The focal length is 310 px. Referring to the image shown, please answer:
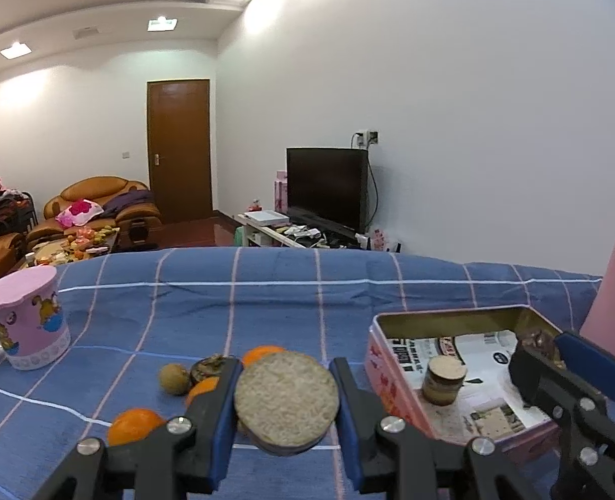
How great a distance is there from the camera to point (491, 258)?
1.118m

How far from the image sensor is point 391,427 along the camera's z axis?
0.072 meters

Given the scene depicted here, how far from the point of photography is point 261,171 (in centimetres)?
291.3

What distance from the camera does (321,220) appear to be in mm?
1860

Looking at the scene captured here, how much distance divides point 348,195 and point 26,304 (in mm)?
1567

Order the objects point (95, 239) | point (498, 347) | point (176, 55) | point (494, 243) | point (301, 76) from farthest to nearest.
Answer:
point (176, 55), point (301, 76), point (95, 239), point (494, 243), point (498, 347)

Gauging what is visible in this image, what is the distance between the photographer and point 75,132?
2958mm

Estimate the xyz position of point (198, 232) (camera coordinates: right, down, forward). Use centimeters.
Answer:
(-134.5, -23.2, 364.3)

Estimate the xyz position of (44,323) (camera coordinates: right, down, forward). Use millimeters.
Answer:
(-255, 63, 211)

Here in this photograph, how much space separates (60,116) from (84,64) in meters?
0.802

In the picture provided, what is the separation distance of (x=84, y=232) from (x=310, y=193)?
150.9cm

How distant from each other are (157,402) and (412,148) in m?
1.503

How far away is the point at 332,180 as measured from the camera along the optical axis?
174.0cm

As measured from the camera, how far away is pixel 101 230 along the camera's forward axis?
1902 mm

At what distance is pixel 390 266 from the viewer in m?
0.335

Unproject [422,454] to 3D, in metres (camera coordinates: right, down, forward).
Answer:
(0.030, 0.049, 0.061)

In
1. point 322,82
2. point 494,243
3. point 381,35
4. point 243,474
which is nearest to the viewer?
point 243,474

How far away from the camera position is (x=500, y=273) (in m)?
0.338

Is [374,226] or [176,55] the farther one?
[176,55]

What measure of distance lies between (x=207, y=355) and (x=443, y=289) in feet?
0.841

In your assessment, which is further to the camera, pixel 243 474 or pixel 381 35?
pixel 381 35

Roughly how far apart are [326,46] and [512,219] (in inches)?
64.38
